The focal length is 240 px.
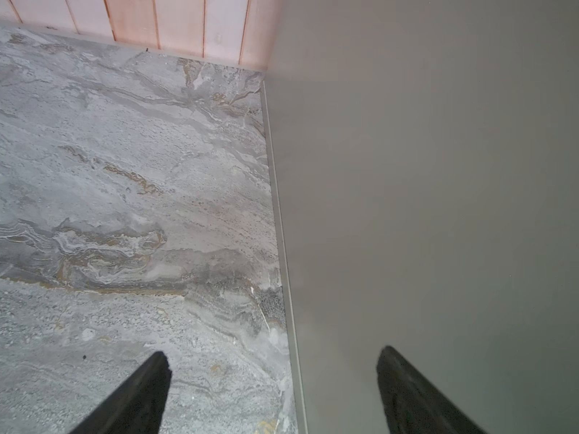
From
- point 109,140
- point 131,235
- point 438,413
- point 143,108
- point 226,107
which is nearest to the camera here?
point 438,413

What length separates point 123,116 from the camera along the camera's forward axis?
1.017 ft

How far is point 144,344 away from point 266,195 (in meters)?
0.210

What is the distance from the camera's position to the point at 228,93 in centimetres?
38.7

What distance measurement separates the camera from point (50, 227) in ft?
0.764

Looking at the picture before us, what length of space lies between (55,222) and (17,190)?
5.2 cm

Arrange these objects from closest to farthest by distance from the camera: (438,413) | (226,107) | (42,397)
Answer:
(438,413) → (42,397) → (226,107)

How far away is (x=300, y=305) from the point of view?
24.9 cm

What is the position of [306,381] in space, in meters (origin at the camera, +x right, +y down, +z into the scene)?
(0.016, 0.148, 0.231)

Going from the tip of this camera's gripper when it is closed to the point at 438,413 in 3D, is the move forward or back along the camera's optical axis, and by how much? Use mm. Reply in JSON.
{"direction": "back", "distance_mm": 28}

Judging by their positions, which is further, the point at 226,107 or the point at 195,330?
the point at 226,107

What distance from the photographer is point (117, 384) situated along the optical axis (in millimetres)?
202

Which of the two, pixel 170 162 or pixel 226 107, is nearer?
pixel 170 162

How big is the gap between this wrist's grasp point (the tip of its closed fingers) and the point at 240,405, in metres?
0.183

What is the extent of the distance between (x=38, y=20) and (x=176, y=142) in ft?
0.916

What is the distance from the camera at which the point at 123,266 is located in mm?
241

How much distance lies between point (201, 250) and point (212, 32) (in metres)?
0.349

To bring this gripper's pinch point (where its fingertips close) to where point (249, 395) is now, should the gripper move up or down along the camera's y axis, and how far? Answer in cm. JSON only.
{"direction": "down", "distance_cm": 11.1}

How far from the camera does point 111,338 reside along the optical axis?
8.42 inches

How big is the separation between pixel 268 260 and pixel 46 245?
0.748 feet

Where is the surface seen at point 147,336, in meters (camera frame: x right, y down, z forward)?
(-0.138, 0.109, 0.224)

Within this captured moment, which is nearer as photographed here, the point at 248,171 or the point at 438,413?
the point at 438,413

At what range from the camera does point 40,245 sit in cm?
22.3

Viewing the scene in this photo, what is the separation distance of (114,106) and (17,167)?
0.126 metres

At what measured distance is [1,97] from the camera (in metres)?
0.268

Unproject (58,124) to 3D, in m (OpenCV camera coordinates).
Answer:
(-0.279, -0.104, 0.277)

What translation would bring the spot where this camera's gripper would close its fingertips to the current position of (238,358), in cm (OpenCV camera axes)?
(-4.5, 8.3, 15.1)
